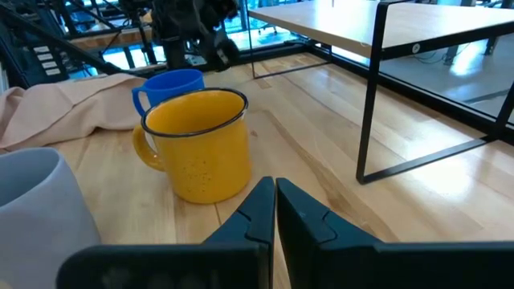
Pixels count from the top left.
The side offset from the fingertips to the shelf legs near (369, 104) works out to 9.7 cm right.
I need to move sideways to line up with the yellow mug near (201, 144), and the move is 6.2 cm left.
Looking down the gripper's axis, the fingertips are behind the yellow mug near (201, 144) by 13.1 cm.
The range from the camera to the shelf legs near (369, 104) is 24.7 cm.
